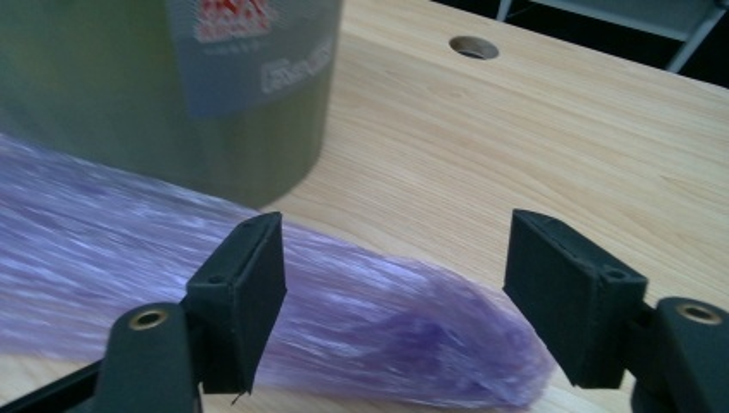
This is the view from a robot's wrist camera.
how far the bucket near [172, 85] from the surface at [423, 326]
(in millimetres) Roughly is fine. Digits only.
=> 135
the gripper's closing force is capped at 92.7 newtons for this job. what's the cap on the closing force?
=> the closing force is capped at 92.7 newtons.
Check: the label near [250, 52] nearer than 64 millimetres to camera? Reply YES or NO.
=> NO.
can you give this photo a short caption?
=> gripper over a crinkled purple bag
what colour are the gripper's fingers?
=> the gripper's fingers are black.
how far away is the surface at [477, 209] from the camera in this shot
(in millimetres) Roughly is fine. Digits only.
=> 220
For this image, determine the depth of the bucket near [172, 85]. (in millimetres) Roughly is fine. Digits only.
=> 129
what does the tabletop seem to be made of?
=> it looks like light wood, or something with a wood-grain finish.
